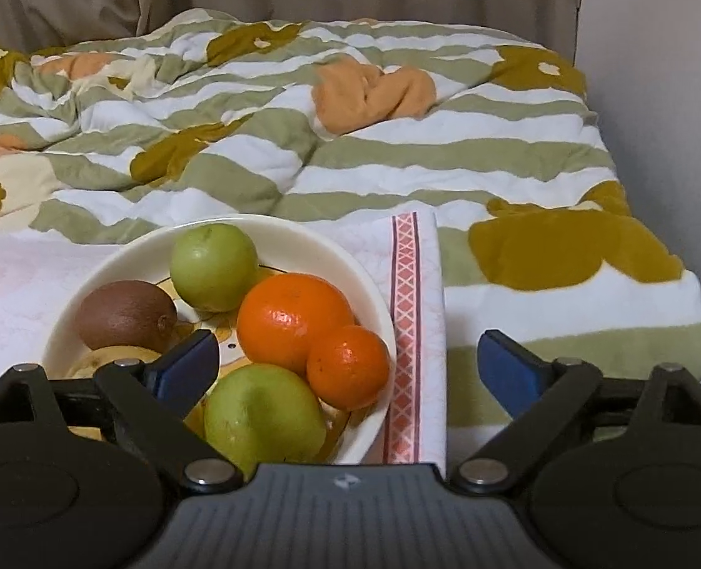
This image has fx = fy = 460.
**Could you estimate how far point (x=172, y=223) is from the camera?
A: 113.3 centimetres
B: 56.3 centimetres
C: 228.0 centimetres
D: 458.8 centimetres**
B

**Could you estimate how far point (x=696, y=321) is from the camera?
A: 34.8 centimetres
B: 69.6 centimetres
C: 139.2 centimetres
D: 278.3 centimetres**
A

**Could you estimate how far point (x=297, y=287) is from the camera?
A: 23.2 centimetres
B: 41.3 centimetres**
A

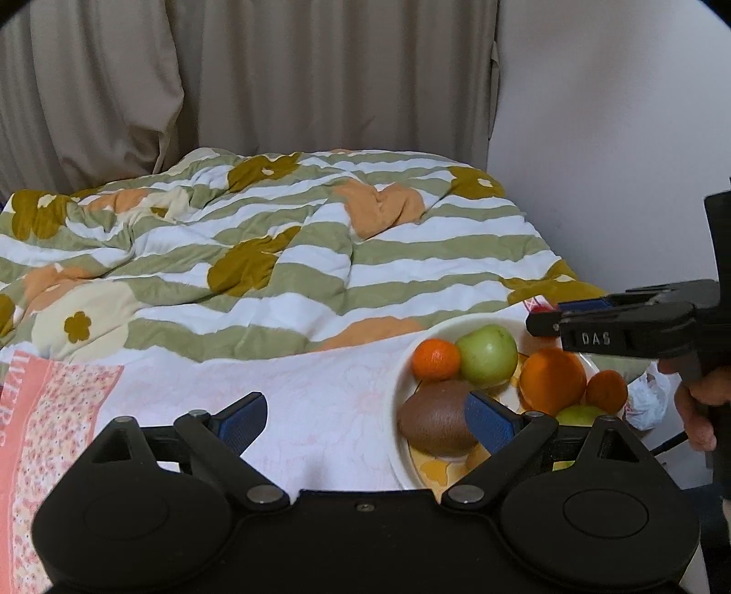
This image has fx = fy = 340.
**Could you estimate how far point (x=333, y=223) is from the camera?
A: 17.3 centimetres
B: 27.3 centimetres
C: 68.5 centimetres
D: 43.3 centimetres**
C

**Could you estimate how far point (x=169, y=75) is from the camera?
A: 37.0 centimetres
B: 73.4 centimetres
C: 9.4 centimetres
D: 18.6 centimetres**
B

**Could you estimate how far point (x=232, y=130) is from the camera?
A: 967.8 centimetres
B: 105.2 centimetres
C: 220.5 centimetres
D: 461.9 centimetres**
B

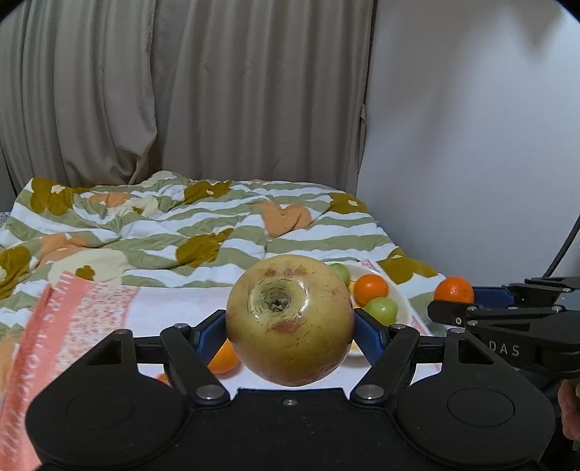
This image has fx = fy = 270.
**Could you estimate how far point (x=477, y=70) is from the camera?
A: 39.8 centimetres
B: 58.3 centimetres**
B

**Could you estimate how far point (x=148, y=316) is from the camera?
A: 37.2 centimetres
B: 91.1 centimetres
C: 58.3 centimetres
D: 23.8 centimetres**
A

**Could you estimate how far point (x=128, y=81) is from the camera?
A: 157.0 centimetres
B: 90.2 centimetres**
B

